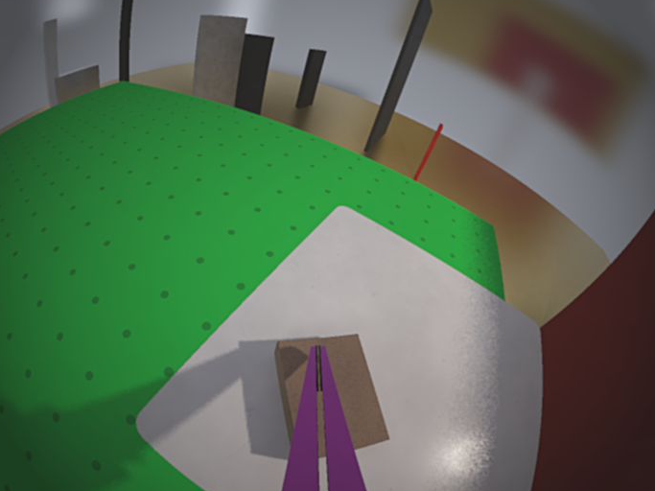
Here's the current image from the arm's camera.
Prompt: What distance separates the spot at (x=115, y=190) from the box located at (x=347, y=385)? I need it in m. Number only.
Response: 0.341

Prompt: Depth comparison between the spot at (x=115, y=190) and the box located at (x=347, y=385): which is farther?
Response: spot at (x=115, y=190)

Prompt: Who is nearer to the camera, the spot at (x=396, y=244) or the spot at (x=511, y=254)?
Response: spot at (x=396, y=244)

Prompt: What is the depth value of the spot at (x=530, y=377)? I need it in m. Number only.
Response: 0.227

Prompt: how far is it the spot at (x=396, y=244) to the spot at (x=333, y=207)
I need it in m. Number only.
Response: 0.093

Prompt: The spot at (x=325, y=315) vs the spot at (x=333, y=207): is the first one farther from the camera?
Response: No.

